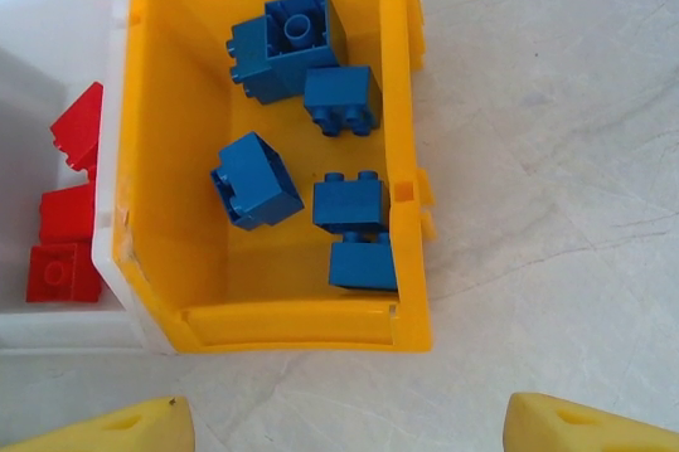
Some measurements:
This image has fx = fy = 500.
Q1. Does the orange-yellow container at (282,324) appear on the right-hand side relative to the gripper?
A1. No.

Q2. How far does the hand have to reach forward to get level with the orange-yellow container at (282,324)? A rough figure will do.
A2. ~105 mm.

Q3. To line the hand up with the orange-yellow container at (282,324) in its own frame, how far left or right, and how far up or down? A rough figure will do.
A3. 26 mm left, then 55 mm down.

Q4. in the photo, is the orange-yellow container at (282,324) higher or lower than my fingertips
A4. Higher.

